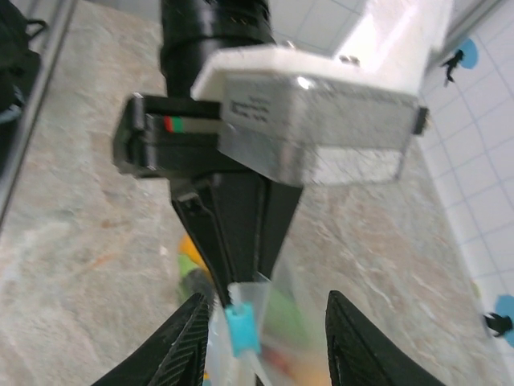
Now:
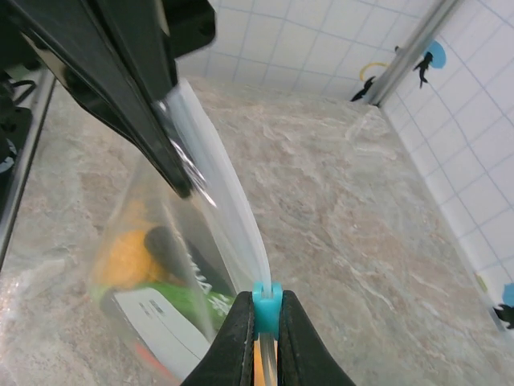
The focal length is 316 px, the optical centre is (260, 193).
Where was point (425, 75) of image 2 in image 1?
[452, 73]
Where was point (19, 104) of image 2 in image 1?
[29, 47]
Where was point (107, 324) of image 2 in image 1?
[110, 295]
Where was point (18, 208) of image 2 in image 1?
[21, 162]
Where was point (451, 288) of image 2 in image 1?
[448, 292]
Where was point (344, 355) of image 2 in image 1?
hidden
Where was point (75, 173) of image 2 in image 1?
[84, 131]
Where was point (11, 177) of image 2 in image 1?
[15, 127]
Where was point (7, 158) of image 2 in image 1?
[12, 106]
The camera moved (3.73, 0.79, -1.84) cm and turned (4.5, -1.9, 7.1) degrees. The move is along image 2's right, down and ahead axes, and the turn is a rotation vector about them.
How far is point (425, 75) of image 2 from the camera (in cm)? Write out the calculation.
Same point in image 1: (452, 73)
Lens distortion: small
Without the rotation = (452, 73) rotated by (-4.5, 1.9, -7.1) degrees = (446, 76)
Disparity in x = 446 - 425 = 21 px
Pixels from centre = 446 - 260 = 186 px
Depth = (focal length * move right - pixels from centre * move ahead) / disparity = (316 * 3.73 - 186 * (-1.84)) / 21 = (1178.68 - (-342.24)) / 21 = 1520.92 / 21 = 72.4 cm
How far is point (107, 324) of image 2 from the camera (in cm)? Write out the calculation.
Same point in image 1: (110, 295)
Lens distortion: small
Without the rotation = (110, 295) rotated by (-4.5, 1.9, -7.1) degrees = (134, 339)
Disparity in x = 134 - 107 = 27 px
Pixels from centre = 134 - 260 = -126 px
Depth = (focal length * move right - pixels from centre * move ahead) / disparity = (316 * 3.73 - (-126) * (-1.84)) / 27 = (1178.68 - 231.84) / 27 = 946.84 / 27 = 35.1 cm
